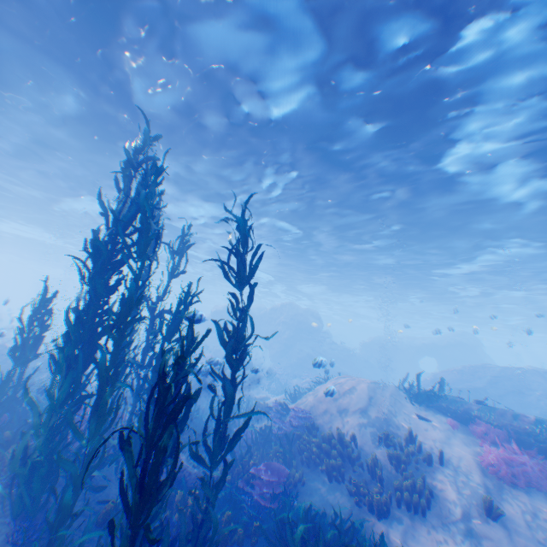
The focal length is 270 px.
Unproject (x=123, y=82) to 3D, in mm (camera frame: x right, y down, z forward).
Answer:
(-5493, -6995, 10016)

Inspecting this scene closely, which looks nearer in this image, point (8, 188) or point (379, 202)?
point (379, 202)

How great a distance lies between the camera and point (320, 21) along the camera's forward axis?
23.7 feet

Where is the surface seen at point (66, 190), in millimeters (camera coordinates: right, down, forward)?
(-14754, -5932, 19469)

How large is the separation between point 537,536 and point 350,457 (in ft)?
14.7

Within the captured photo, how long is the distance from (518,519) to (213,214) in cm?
1942

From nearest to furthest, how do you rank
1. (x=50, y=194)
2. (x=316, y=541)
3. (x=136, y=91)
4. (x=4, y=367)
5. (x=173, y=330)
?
(x=316, y=541)
(x=173, y=330)
(x=136, y=91)
(x=4, y=367)
(x=50, y=194)

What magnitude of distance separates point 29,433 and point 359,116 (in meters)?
12.3

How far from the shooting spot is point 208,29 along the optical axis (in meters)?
7.84

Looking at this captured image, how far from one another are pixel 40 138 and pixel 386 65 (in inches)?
650

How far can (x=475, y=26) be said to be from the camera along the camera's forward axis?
680cm

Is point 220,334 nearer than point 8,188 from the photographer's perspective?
Yes

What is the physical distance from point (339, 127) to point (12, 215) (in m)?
32.7

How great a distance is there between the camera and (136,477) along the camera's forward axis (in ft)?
10.1

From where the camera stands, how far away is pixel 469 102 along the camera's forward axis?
28.5 ft

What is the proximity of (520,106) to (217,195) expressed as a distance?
13898mm

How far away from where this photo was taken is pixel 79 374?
5156 mm

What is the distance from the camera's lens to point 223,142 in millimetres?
12227

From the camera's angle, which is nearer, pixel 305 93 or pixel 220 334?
pixel 220 334

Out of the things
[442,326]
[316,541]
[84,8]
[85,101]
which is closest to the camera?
[316,541]

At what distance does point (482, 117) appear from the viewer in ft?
29.9

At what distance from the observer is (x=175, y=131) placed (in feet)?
39.4

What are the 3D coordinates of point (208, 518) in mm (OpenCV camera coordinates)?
(-1161, 4347, 4855)
